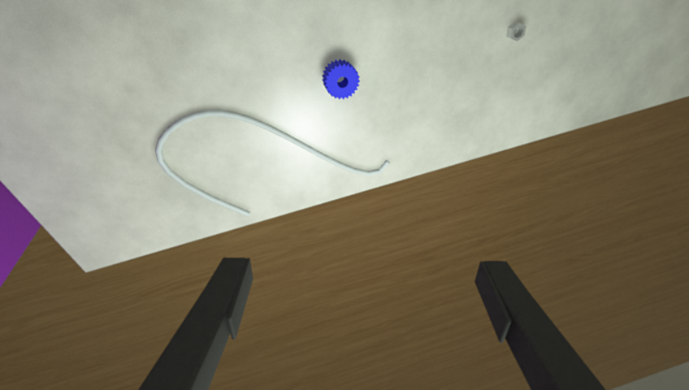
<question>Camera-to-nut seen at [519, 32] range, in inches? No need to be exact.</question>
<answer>Depth: 15 in.</answer>
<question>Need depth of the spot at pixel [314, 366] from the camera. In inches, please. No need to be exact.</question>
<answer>The depth is 90 in.</answer>
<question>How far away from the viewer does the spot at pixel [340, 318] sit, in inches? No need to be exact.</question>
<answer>82 in.</answer>
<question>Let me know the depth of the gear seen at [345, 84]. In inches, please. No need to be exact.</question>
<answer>Estimated at 14 in.</answer>
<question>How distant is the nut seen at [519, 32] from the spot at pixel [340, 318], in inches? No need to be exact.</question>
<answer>I'd say 75 in.</answer>
